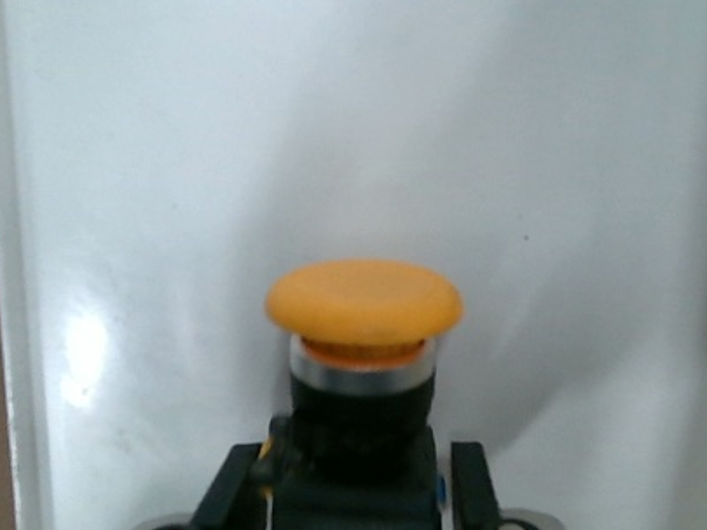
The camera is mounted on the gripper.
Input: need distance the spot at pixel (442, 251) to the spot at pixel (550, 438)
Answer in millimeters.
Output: Somewhere around 59 mm.
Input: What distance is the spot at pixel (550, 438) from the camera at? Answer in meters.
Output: I'd estimate 0.178 m.
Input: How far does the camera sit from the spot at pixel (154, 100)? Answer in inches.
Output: The spot at pixel (154, 100) sits about 6.3 in away.
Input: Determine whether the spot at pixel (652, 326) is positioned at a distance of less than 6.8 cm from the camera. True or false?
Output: false
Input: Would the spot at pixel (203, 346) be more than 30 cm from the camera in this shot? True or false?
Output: false
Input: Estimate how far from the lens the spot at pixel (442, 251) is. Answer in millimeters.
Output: 164 mm from the camera.
